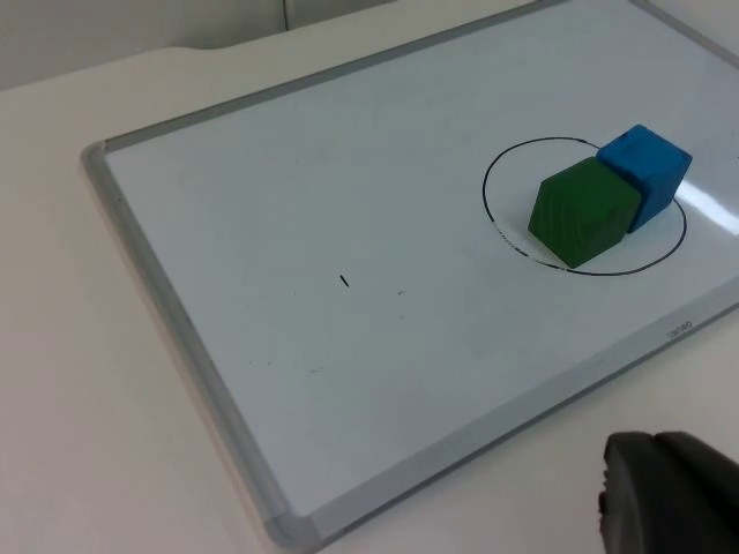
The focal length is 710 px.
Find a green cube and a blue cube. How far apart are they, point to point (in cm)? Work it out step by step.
Green cube: pixel (582, 209), depth ≈ 48.0 cm
Blue cube: pixel (646, 167), depth ≈ 50.4 cm
Offset in the image plane ≈ 6.0 cm
Depth offset = 50.4 − 48.0 = 2.4 cm
Distance = √(offset in the image plane² + depth offset²) = √(6.0² + 2.4²) = 6.5 cm
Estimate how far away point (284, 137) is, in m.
0.61
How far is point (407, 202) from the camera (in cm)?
55.7
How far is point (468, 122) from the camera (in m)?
0.62
